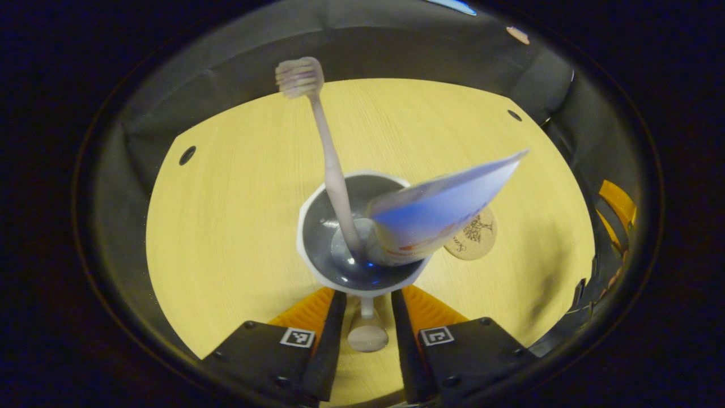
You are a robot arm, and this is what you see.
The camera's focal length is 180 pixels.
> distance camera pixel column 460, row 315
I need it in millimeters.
79 mm
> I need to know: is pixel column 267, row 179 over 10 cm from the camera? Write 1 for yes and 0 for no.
1
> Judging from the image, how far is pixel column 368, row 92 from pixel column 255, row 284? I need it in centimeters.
49.9 cm
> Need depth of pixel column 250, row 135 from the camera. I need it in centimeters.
30.2 cm
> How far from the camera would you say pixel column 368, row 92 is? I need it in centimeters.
35.9 cm
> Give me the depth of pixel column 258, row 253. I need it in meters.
0.219 m
